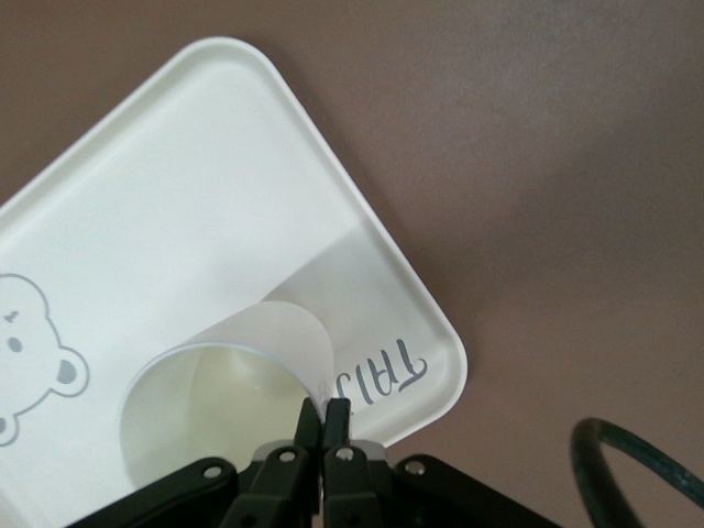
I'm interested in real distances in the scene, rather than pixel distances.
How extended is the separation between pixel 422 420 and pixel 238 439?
0.312ft

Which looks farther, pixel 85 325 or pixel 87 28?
pixel 85 325

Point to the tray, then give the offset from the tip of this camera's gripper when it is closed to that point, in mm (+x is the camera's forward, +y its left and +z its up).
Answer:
(165, 220), offset (60, 89, 84)

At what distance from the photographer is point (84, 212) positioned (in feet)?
0.749

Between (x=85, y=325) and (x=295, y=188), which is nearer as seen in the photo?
(x=295, y=188)

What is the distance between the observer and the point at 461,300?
21.9cm

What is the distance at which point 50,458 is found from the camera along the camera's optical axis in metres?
0.260

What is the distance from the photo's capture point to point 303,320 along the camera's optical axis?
0.660 feet

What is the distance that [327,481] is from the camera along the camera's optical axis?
0.341 ft

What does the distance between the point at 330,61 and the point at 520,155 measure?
10.3 centimetres

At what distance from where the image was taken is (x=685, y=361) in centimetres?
21.3

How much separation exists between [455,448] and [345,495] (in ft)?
0.523

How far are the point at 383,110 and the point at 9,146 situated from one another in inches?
7.98

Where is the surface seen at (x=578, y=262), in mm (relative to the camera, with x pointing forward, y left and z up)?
(210, -111, 2)

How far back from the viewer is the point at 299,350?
162 mm

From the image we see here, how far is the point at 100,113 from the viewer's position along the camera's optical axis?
0.725ft

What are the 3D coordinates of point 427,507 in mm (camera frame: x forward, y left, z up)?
(99, -17, -57)
